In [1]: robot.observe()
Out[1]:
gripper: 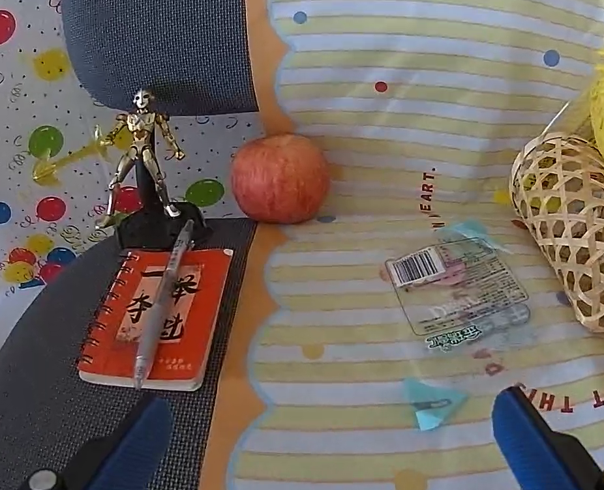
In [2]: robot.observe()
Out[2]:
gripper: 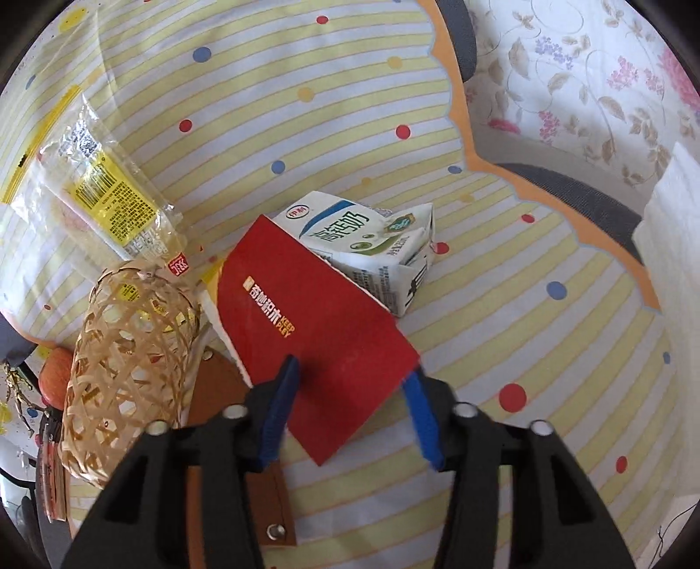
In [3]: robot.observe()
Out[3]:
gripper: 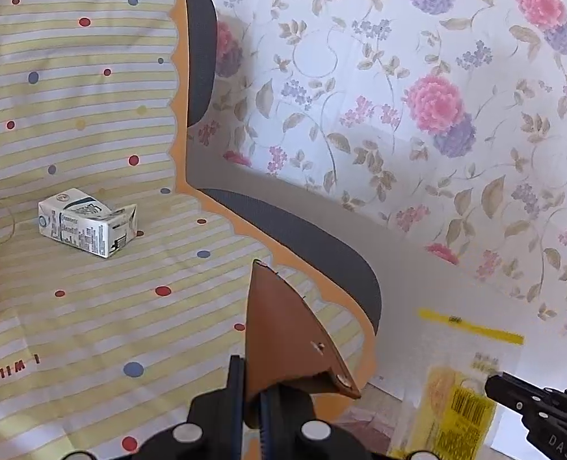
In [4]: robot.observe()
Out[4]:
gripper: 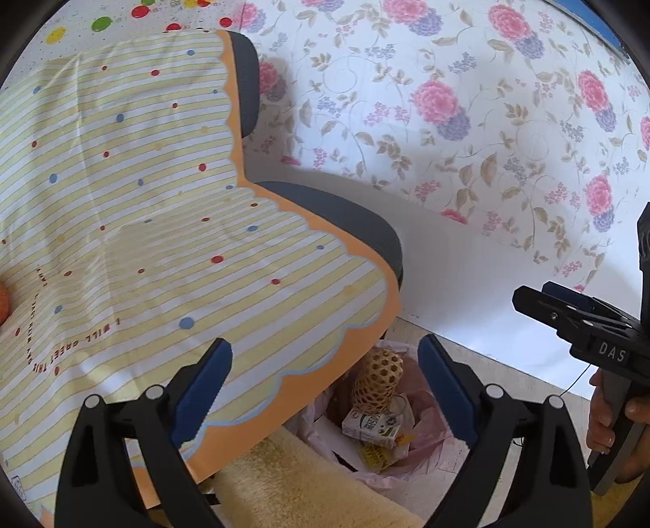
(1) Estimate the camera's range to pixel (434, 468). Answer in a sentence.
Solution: The z-distance from the camera to pixel (434, 468) is 26.6 cm.
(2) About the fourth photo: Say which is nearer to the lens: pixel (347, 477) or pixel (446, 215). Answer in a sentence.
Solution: In the comparison between pixel (347, 477) and pixel (446, 215), the closer to the camera is pixel (347, 477).
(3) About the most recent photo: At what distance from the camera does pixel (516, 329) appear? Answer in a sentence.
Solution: Pixel (516, 329) sits 63.3 cm from the camera.
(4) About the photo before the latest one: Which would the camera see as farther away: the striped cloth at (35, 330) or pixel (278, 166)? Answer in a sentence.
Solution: Of the striped cloth at (35, 330) and pixel (278, 166), the camera is farther from pixel (278, 166).
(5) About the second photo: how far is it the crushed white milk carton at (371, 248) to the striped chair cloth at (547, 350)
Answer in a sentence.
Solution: The actual distance between the crushed white milk carton at (371, 248) and the striped chair cloth at (547, 350) is close to 11.1 cm.
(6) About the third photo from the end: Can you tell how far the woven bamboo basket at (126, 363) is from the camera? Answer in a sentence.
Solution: The range from the camera to the woven bamboo basket at (126, 363) is 9.4 cm.
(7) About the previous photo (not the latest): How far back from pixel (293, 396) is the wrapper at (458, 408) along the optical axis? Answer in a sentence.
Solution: Depth-wise, the wrapper at (458, 408) exceeds pixel (293, 396) by 13.6 cm.
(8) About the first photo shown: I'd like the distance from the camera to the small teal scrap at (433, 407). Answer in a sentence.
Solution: The small teal scrap at (433, 407) sits 17.6 cm from the camera.
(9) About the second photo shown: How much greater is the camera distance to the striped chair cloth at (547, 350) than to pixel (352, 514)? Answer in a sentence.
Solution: Along the optical axis, the striped chair cloth at (547, 350) lies beyond pixel (352, 514) by 2.7 cm.
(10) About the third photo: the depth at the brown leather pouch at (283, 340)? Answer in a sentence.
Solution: The z-distance from the camera to the brown leather pouch at (283, 340) is 11.4 cm.
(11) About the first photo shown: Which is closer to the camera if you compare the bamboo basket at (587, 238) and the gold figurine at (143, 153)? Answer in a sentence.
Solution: Checking the bamboo basket at (587, 238) against the gold figurine at (143, 153), the one with less depth is the bamboo basket.
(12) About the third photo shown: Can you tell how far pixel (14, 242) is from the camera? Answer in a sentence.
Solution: The range from the camera to pixel (14, 242) is 30.4 cm.
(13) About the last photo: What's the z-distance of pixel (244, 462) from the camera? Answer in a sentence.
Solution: The camera sees pixel (244, 462) at a depth of 20.0 cm.
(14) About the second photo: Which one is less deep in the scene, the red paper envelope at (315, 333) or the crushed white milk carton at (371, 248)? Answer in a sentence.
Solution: In the depth comparison of the red paper envelope at (315, 333) and the crushed white milk carton at (371, 248), the closer one is the red paper envelope.
